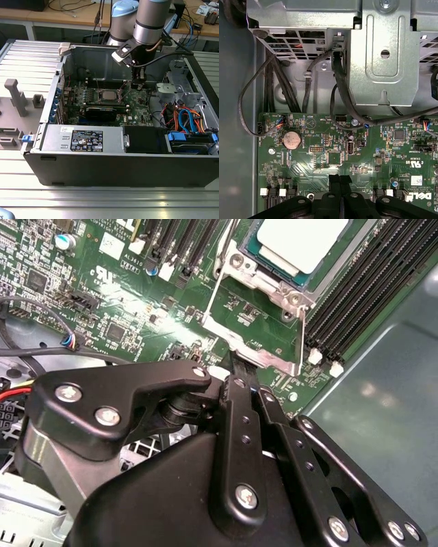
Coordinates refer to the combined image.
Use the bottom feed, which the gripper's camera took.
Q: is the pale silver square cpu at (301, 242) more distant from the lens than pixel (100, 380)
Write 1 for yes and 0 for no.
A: 1
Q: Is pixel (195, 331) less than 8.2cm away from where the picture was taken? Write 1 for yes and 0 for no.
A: 0
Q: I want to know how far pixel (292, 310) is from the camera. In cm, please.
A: roughly 18.6cm
